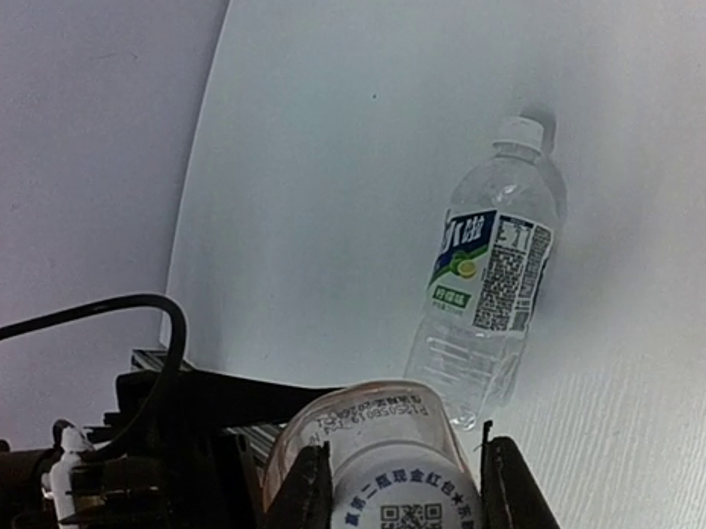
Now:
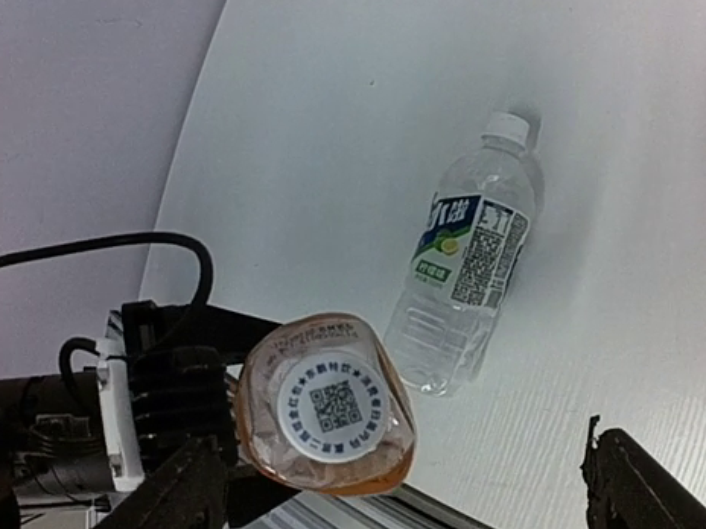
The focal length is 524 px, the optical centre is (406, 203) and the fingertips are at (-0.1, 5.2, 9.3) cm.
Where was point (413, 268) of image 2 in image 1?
[430, 294]
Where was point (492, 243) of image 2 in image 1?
[513, 262]
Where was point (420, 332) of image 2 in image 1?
[443, 363]
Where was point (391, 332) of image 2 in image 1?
[412, 366]
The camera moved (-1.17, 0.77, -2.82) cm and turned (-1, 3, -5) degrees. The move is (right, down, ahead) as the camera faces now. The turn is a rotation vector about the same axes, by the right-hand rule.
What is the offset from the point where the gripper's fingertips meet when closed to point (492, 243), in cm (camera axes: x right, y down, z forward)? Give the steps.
In image 1: (513, 262)
Lens distortion: small
Without the rotation = (513, 262) rotated by (1, -3, 5) degrees = (479, 260)
Shift in y = 260 - 243 = 17 px
Pixels from centre = 260 - 203 = 57 px
Depth = (focal length × move down - pixels from centre × move ahead) / shift = (524 × 0.77 - 57 × (-2.82)) / 17 = (403.48 - (-160.74)) / 17 = 564.22 / 17 = 33.2 cm
Right of the camera = (x - centre x) × depth / focal length = (492 - 406) × 33.2 / 524 = 5.4 cm
Down from the camera = (y - centre y) × depth / focal length = (243 - 203) × 33.2 / 524 = 2.5 cm
From the fingertips = (right, down, depth) - fingertips = (5.4, 2.5, 33.2) - (-0.1, 5.2, 9.3) = (5.5, -2.7, 23.9) cm
If I closed now, would that point be between the fingertips? no
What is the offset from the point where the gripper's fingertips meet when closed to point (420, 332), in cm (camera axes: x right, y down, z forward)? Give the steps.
In image 1: (443, 363)
Lens distortion: too large to triangulate
Estimated depth ≈ 33.2 cm
Right of the camera = (x - centre x) × depth / focal length = (420 - 406) × 33.2 / 524 = 0.9 cm
Down from the camera = (y - centre y) × depth / focal length = (332 - 203) × 33.2 / 524 = 8.2 cm
From the fingertips = (right, down, depth) - fingertips = (0.9, 8.2, 33.2) - (-0.1, 5.2, 9.3) = (1.0, 3.0, 23.9) cm
If I closed now, would that point be between the fingertips? no
